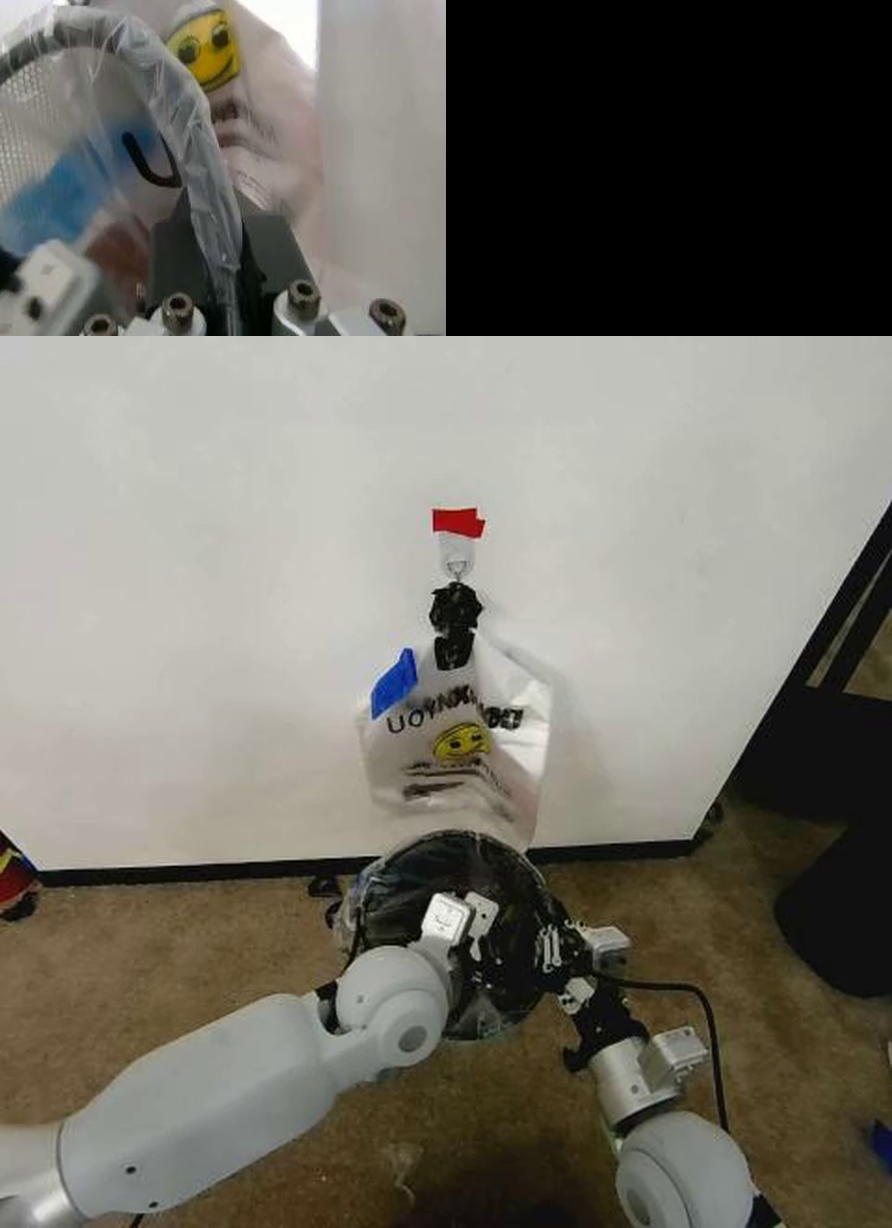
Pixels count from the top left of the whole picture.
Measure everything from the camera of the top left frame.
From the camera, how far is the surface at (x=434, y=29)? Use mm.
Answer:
Its depth is about 390 mm.
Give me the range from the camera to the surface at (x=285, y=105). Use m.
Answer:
0.327 m or so.
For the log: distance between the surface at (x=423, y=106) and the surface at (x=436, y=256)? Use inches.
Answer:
My estimate is 5.5 in.
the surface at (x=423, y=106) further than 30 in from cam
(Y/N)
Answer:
N
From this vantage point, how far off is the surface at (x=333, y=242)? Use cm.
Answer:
Maybe 47.9 cm.
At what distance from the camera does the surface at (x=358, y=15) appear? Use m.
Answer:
Roughly 0.393 m.
